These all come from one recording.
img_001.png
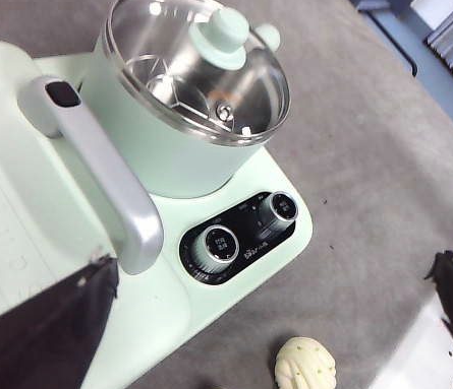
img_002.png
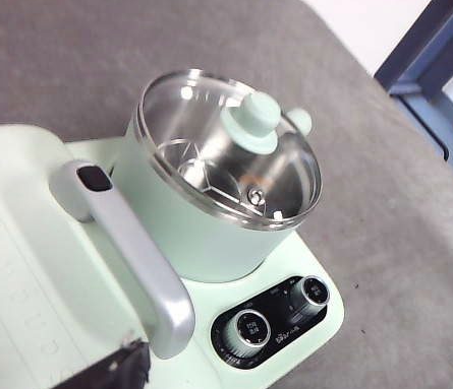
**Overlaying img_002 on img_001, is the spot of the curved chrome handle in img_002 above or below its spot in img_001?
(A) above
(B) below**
(B)

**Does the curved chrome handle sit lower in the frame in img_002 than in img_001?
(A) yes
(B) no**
(A)

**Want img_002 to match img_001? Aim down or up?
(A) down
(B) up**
(A)

